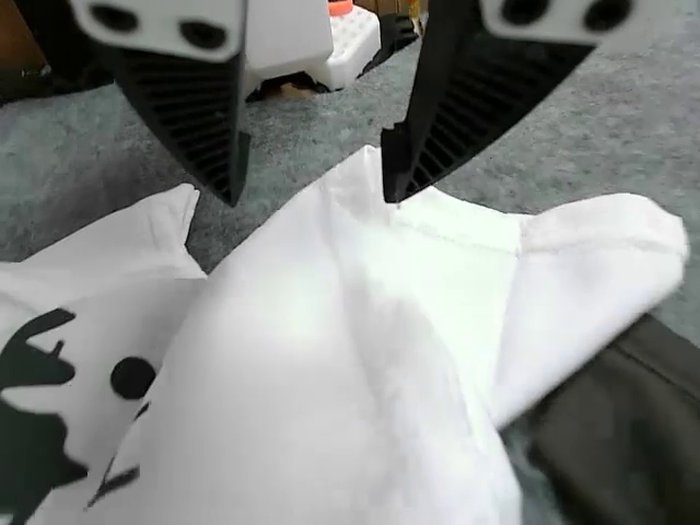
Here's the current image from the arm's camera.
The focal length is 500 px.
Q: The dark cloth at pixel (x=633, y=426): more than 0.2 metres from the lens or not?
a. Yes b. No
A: b. No
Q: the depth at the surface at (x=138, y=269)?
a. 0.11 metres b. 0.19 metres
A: b. 0.19 metres
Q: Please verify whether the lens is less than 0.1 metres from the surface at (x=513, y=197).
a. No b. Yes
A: a. No
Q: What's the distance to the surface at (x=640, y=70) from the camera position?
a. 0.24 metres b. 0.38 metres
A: a. 0.24 metres
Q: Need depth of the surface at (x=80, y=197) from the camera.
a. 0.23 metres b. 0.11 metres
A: a. 0.23 metres
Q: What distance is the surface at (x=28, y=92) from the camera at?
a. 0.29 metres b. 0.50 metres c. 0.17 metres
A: a. 0.29 metres
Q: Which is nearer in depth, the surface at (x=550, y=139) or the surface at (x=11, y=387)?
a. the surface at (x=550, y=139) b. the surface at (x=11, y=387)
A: b. the surface at (x=11, y=387)
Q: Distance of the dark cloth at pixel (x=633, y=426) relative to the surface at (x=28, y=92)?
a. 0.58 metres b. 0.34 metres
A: b. 0.34 metres
